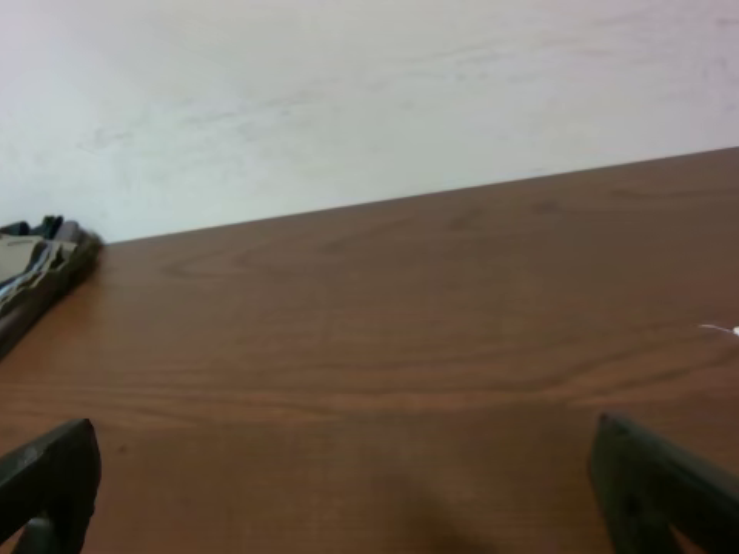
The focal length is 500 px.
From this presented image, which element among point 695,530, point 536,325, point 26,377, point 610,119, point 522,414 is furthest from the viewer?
point 610,119

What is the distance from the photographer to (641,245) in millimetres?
432

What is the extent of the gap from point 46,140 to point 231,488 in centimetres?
53.3

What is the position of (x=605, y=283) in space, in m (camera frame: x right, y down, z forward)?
(0.182, 0.005, 0.397)

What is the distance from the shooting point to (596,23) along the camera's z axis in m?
0.493

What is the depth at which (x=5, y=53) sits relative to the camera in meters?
0.546

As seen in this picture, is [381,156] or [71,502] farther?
[381,156]

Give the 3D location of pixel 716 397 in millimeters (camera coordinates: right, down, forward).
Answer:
(195, 68, 291)

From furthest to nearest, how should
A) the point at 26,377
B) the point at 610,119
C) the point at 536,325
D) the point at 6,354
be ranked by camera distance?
the point at 610,119
the point at 6,354
the point at 26,377
the point at 536,325

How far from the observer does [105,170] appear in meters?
0.613

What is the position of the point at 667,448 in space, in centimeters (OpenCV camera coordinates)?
(4.6, 2.6, 7.9)

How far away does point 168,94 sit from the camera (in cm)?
55.5

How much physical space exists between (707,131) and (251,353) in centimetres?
52.2

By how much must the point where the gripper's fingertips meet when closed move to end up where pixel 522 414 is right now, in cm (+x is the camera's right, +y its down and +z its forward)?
(9.7, 4.8, 21.1)

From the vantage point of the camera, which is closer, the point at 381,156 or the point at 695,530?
the point at 695,530

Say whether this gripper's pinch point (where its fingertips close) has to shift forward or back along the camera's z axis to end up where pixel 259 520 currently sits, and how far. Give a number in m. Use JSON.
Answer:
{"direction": "forward", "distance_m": 0.181}

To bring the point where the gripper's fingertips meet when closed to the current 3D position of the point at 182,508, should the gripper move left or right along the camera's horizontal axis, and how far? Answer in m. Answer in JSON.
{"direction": "left", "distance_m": 0.106}

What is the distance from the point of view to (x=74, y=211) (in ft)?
2.138

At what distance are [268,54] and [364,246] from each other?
0.752 feet

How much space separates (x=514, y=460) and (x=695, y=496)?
0.223m

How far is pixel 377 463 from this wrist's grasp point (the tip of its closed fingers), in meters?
0.214

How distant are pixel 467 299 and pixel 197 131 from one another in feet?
1.232

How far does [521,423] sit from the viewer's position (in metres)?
0.301

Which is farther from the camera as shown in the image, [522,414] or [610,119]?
[610,119]

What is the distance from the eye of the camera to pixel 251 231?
2.040 feet

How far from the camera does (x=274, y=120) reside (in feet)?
1.843

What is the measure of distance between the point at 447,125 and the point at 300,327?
0.285 m
